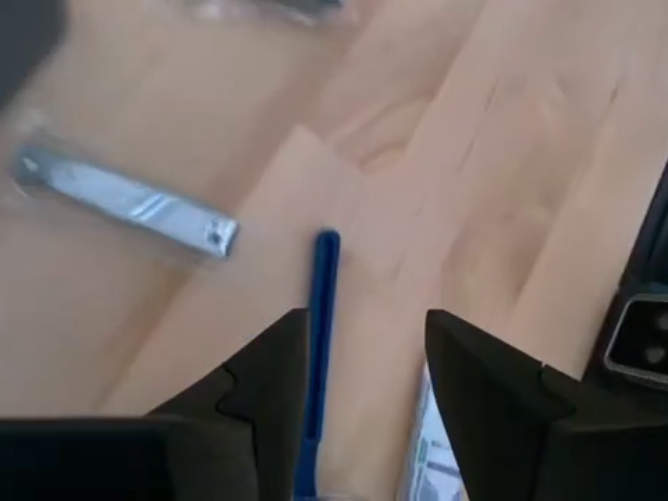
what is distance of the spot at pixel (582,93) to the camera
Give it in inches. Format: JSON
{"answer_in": 10.3}
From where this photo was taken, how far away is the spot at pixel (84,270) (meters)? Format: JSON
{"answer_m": 0.164}
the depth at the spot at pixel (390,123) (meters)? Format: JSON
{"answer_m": 0.214}
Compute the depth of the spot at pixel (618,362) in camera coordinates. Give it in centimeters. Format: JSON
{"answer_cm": 22.2}
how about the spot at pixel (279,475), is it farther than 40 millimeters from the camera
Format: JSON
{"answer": true}
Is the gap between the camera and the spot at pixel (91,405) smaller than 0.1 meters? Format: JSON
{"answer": false}
